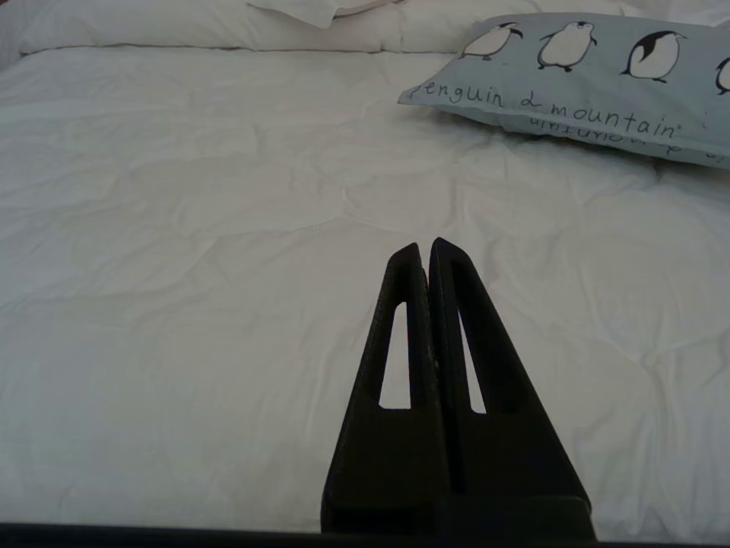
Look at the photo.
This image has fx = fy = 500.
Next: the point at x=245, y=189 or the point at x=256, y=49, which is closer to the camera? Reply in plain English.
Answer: The point at x=245, y=189 is nearer.
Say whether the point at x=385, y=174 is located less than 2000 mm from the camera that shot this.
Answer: yep
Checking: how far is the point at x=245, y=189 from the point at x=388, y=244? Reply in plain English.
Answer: I get 200 mm.
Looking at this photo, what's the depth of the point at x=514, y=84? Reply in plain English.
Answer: About 697 mm.
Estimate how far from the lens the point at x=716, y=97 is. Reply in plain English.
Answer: It's about 622 mm away.
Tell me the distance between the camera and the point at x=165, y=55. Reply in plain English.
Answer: Around 947 mm.
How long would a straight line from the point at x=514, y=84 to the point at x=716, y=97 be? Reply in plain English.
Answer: They're about 258 mm apart.
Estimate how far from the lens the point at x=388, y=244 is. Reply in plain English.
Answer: 536 mm, roughly.
